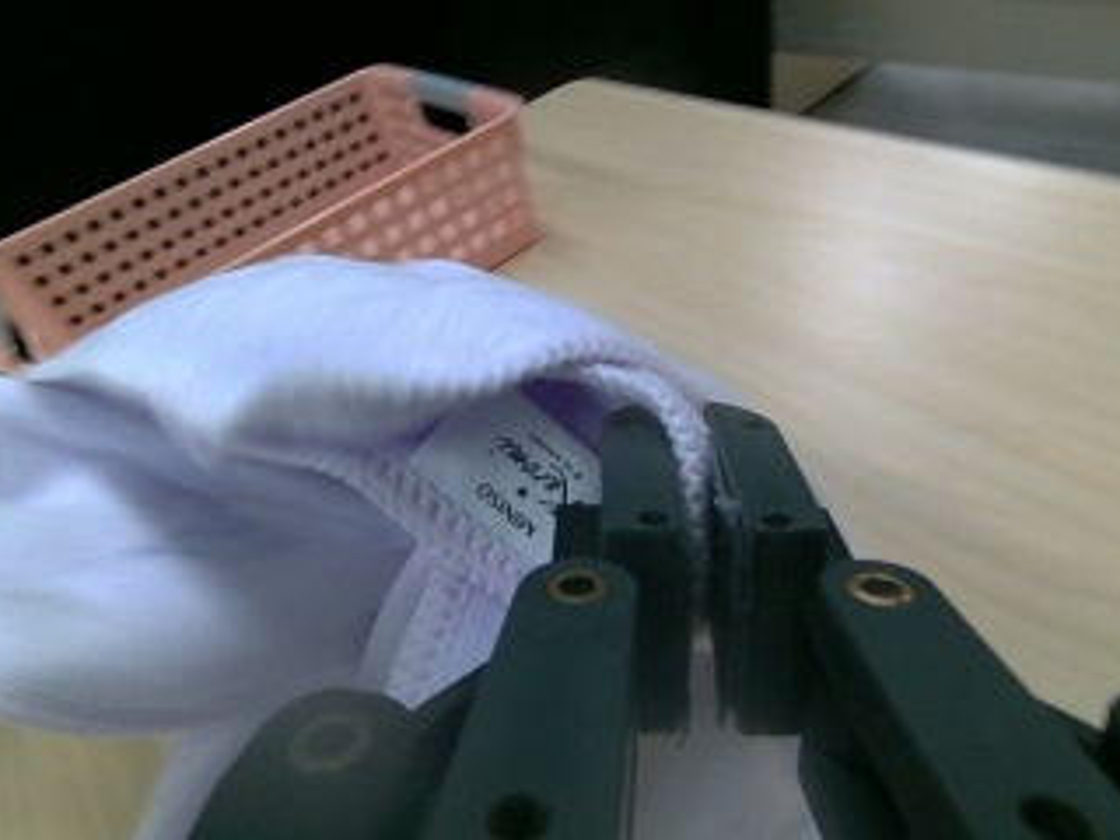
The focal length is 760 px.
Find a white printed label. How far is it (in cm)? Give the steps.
Position in the image: (512, 477)
Edges: (472, 516), (558, 424)
Apparent size = √((558 − 472)² + (516 − 424)²) = 126 px
Actual size ≈ 2.1 cm
Distance from the camera = focal length × actual size / apparent size = 760 × 2.1 / 126 = 12.7 cm
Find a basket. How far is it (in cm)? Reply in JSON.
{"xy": [250, 194], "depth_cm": 53.9}
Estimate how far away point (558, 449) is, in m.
0.127
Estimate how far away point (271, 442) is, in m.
0.122
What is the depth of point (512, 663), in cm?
6.0
